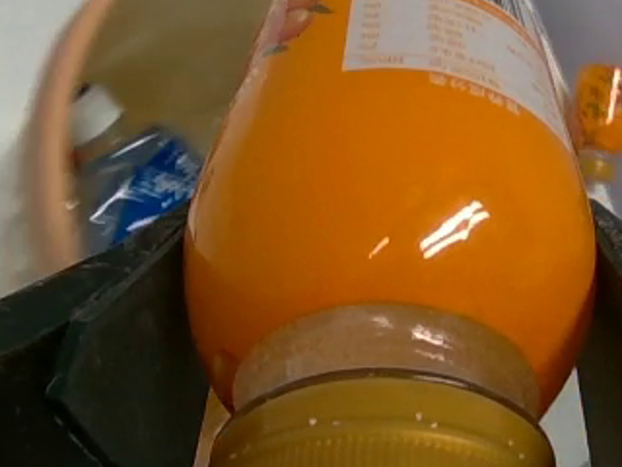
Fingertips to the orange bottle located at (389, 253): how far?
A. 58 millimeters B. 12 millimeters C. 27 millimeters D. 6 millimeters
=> A. 58 millimeters
